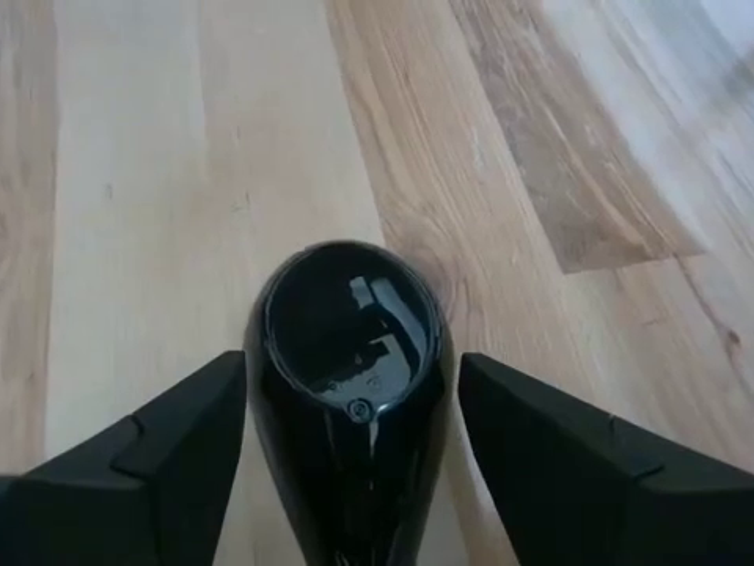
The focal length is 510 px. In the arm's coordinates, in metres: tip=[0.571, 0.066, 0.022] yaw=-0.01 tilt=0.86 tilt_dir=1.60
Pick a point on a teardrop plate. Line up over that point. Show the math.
Teardrop plate: at (349, 340)
Spot straight below the gripper: (354, 370)
Gap right in the picture ≈ -0.002 m
Gap up in the picture ≈ 0.004 m
Picture right, in the arm's axes = (cos(yaw), sin(yaw)) = (cos(-0.01), sin(-0.01)) = (1.000, -0.010)
Picture up, in the arm's axes = (-sin(yaw), cos(yaw)) = (0.010, 1.000)
Move = gap right × picture right + gap up × picture up = -0.002 × (1.000, -0.010) + 0.004 × (0.010, 1.000) = (-0.002, 0.004) m
New position = tip + move = (0.571, 0.066) + (-0.002, 0.004) = (0.569, 0.070) m
Length of the move = √((-0.002)² + 0.004²) = 0.004 m
Lined up to begin with (within 0.02 m)? 0.004 < 0.02, so yes
